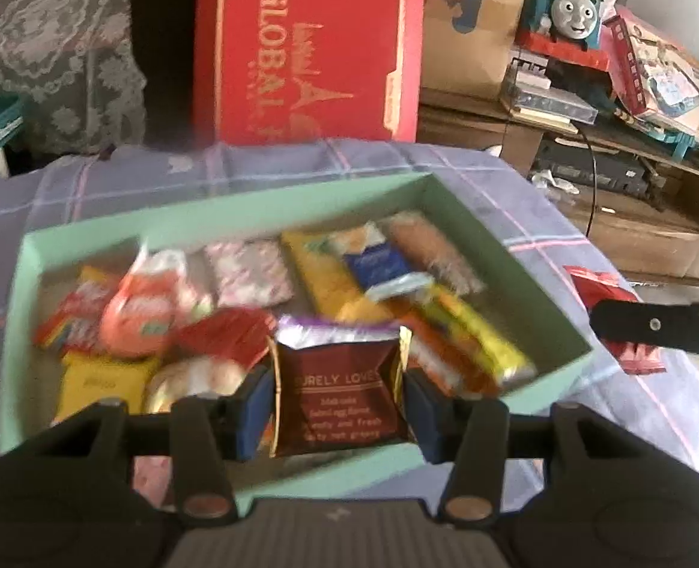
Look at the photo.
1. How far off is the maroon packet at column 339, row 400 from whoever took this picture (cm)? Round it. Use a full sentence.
The estimated depth of the maroon packet at column 339, row 400 from the camera is 15 centimetres.
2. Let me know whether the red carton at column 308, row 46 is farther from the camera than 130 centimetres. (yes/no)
No.
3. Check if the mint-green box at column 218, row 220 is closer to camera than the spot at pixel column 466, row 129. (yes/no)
Yes.
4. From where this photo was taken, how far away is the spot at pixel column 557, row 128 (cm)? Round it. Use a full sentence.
Along the camera's viewing axis, the spot at pixel column 557, row 128 is 75 centimetres out.
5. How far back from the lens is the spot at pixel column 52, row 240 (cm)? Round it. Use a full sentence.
Relative to the camera, the spot at pixel column 52, row 240 sits at a depth of 30 centimetres.
